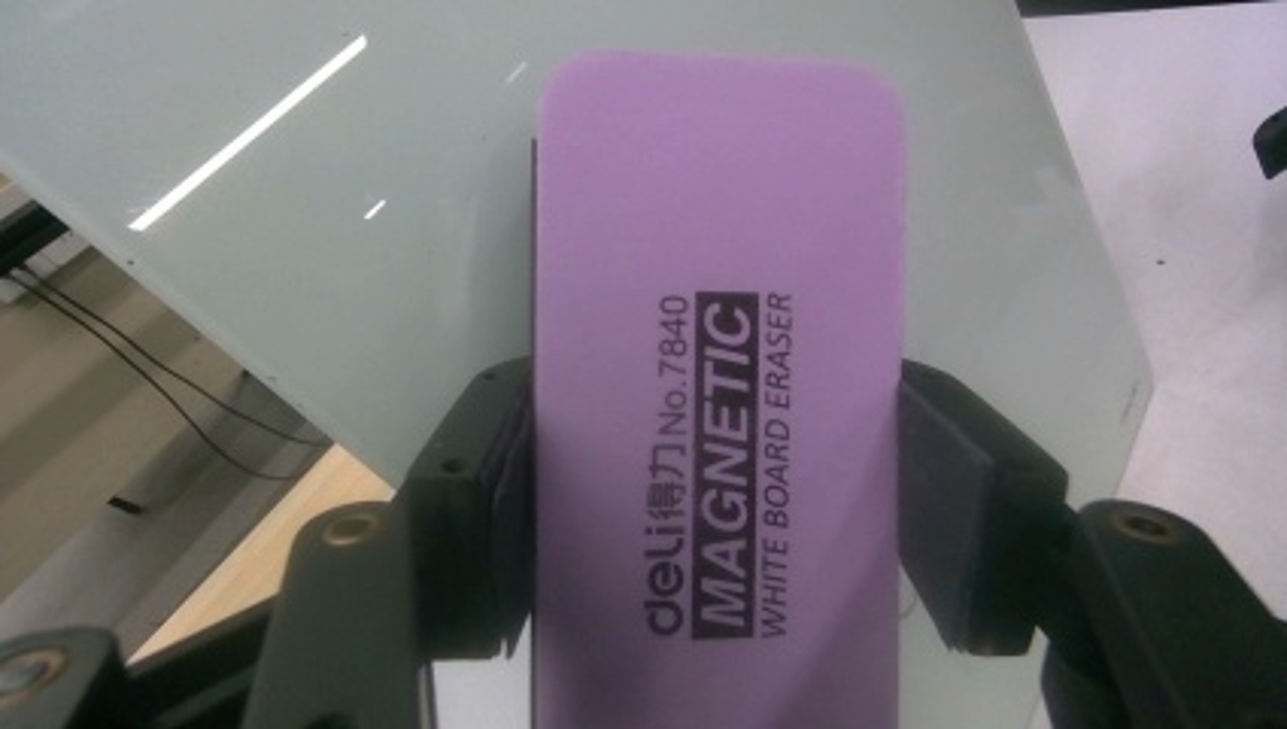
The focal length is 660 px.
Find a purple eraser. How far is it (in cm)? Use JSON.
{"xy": [720, 159], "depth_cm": 7.9}
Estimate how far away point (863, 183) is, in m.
0.081
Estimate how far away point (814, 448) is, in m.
0.079
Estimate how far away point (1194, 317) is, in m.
0.285
